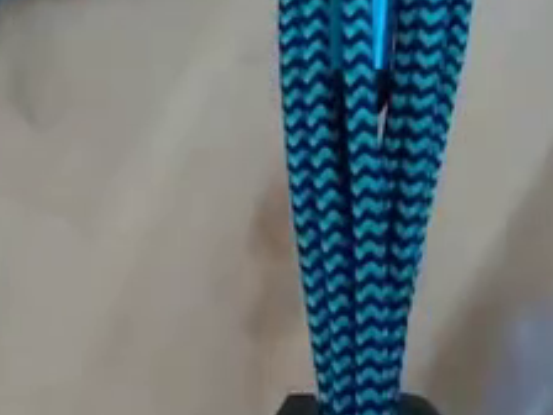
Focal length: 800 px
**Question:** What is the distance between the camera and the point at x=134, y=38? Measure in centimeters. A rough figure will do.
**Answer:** That's 22 centimetres.

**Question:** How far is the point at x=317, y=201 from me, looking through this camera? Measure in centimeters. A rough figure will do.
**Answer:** Depth: 9 centimetres.

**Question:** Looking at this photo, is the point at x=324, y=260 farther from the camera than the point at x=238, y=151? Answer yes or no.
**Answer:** no

